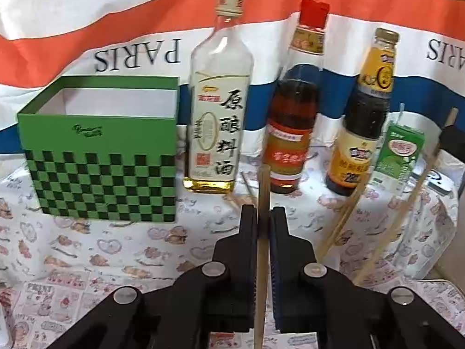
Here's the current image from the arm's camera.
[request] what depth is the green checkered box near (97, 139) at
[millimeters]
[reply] I'd say 242 millimeters.
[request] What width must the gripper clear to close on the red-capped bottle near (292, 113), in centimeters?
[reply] About 5.6 centimeters, judging by the image.
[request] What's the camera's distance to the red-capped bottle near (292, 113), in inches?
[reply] I'd estimate 13.6 inches.
